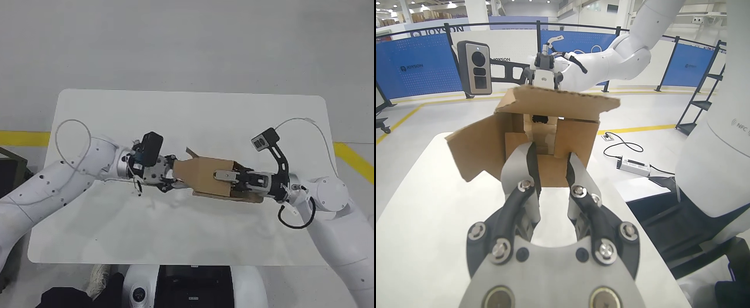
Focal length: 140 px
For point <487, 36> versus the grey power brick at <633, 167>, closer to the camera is the grey power brick at <633, 167>.
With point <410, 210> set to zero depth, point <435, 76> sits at 6.7 feet.
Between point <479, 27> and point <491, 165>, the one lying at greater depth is point <479, 27>.
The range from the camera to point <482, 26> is 7.2 feet.
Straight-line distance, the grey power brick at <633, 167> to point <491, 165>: 4.5 feet.
